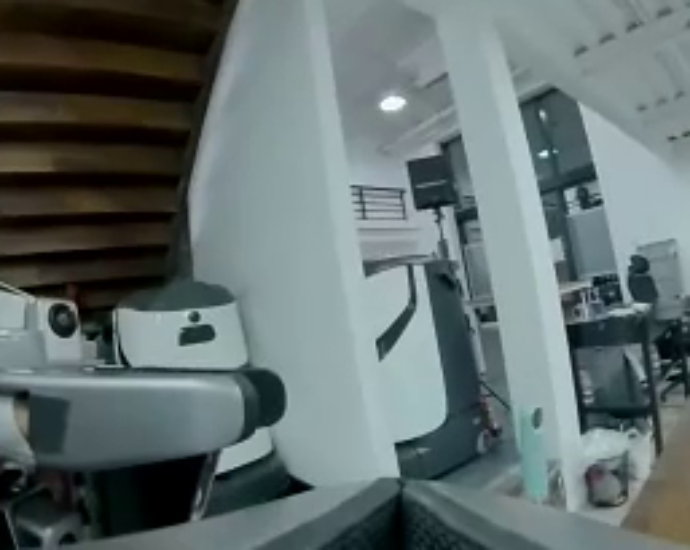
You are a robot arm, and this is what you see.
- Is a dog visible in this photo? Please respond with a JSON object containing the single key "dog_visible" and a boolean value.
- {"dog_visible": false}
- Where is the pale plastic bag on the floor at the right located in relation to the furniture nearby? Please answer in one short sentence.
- The pale plastic bag is on the floor next to the dark table.
- What distance is the surface at x=275, y=175 from the camera at?
- Roughly 1.69 m from the viewpoint.
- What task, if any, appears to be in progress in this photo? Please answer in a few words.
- No clear task is evident.
- Let me know the depth of the spot near x=532, y=452.
- Depth: 0.33 m.
